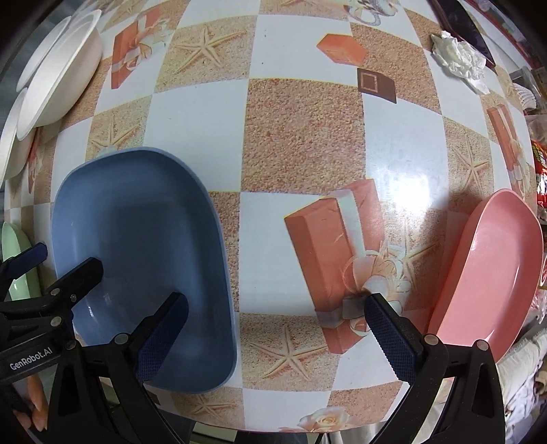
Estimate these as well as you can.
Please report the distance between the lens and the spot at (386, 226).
11.5 centimeters
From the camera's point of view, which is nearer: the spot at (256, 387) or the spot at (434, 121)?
The spot at (434, 121)
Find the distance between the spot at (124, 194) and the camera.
11.6 centimeters
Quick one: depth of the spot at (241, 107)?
11.1 centimeters
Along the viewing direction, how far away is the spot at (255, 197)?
11.7 centimeters
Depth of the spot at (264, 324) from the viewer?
12.6 centimeters
